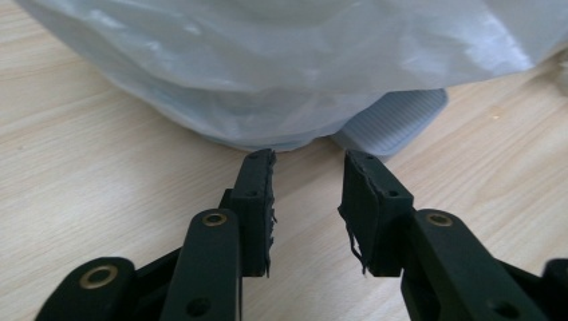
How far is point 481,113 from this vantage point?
0.19m

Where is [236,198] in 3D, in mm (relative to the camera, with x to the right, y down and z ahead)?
(-13, 10, 77)

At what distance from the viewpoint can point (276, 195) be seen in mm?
145

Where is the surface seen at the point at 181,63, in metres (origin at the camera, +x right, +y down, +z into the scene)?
(-0.028, -0.027, 0.080)

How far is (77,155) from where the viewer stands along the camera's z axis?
142 millimetres

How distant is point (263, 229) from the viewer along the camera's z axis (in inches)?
3.09

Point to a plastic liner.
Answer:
[268, 60]

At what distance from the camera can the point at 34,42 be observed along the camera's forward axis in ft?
0.56

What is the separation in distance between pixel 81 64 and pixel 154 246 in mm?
120

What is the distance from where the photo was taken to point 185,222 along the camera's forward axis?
13.4 centimetres

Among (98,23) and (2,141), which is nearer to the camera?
(98,23)

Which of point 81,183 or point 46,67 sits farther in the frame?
point 46,67

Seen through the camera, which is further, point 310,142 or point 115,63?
point 310,142

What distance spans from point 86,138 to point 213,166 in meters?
0.07

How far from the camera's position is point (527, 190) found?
0.17m

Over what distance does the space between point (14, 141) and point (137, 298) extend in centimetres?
13.5

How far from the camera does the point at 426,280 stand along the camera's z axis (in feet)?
0.21

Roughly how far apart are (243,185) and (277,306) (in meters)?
0.07
